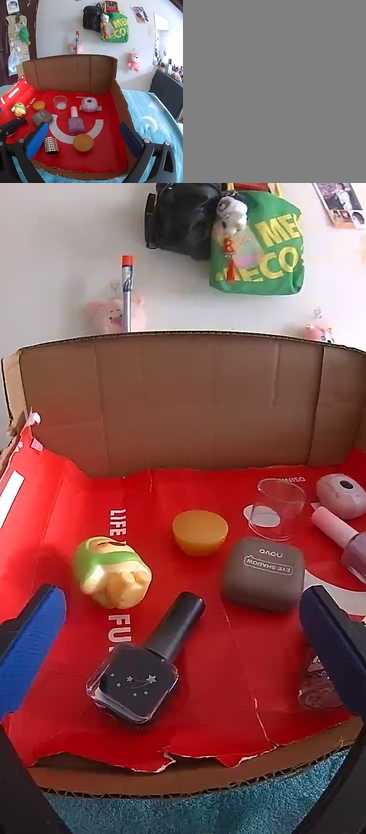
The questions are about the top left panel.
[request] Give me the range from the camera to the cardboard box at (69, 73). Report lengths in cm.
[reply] Roughly 27.8 centimeters.
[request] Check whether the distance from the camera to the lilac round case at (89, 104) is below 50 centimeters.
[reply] Yes.
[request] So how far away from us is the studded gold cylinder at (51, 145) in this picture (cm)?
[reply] Roughly 11.4 centimeters.
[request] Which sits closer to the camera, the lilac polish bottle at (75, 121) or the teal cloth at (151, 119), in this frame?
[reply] The lilac polish bottle.
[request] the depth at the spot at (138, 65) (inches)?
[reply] Roughly 37.7 inches.
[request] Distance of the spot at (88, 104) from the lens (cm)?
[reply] Roughly 22.5 centimeters.
